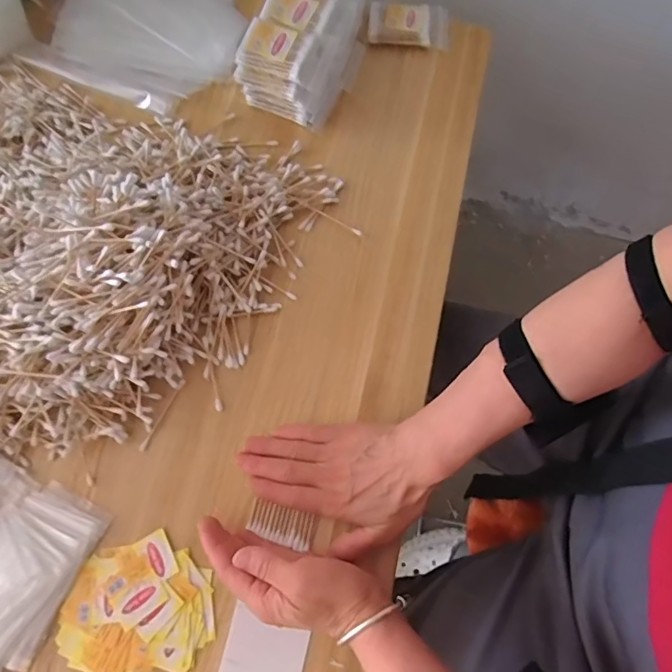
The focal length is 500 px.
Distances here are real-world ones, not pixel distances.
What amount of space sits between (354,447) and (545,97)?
1.689ft

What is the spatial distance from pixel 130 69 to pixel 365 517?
51.9 cm

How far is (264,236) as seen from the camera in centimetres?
47.4

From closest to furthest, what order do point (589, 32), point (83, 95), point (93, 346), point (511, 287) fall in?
point (93, 346)
point (589, 32)
point (83, 95)
point (511, 287)

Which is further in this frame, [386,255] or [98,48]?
[98,48]

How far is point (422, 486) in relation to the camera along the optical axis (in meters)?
0.371

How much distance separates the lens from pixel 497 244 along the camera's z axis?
2.952 feet

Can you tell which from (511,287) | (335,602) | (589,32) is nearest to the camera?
(335,602)

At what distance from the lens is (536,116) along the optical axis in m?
0.658

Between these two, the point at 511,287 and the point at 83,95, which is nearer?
the point at 83,95

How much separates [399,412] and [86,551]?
0.274 m

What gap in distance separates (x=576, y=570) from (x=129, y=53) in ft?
2.137

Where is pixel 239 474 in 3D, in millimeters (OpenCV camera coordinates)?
(-80, 116, 421)

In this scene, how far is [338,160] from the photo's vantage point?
0.514 m

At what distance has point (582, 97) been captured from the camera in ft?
1.939

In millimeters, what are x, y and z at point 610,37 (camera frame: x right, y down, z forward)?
(277, -300, 489)

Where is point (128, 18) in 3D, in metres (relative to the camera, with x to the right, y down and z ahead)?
(-0.221, -0.340, 0.548)

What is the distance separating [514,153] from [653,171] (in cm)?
19.2

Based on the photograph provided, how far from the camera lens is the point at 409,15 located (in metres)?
0.530

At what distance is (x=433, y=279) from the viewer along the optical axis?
46.6 cm

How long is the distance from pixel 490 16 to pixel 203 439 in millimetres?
547

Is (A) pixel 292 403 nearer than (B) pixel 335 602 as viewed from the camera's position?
No

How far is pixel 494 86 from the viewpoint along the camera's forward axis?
0.648 metres
